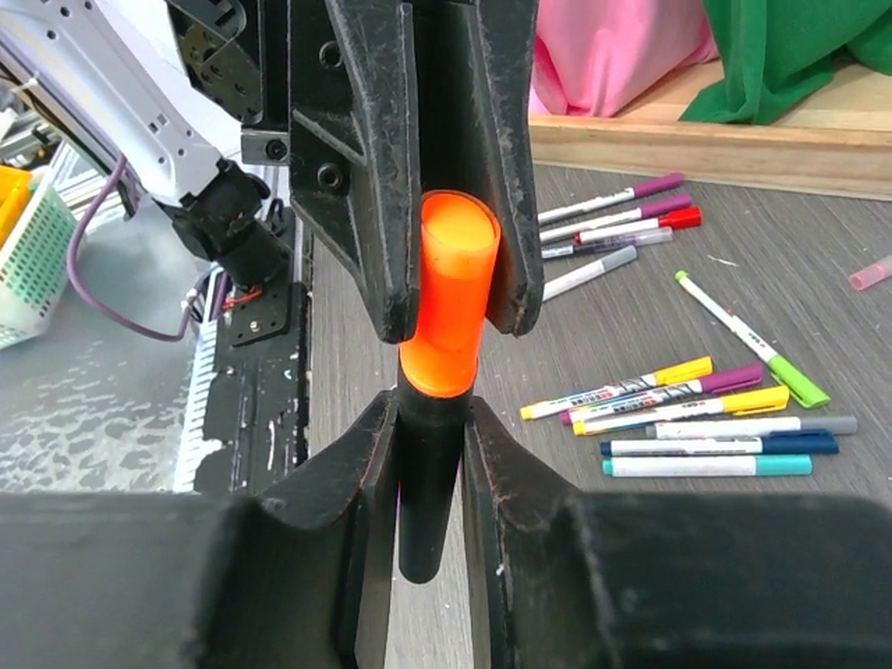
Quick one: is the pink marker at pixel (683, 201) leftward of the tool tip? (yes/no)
no
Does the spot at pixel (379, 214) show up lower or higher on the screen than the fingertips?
higher
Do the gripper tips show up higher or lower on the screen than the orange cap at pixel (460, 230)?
lower
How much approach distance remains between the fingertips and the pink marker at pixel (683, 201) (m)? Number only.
0.313
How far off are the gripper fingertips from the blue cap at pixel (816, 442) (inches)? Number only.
11.8
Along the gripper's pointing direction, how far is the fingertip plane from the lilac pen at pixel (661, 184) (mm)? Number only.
342
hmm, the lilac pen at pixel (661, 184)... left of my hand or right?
right
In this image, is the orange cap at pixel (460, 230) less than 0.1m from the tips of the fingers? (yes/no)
yes
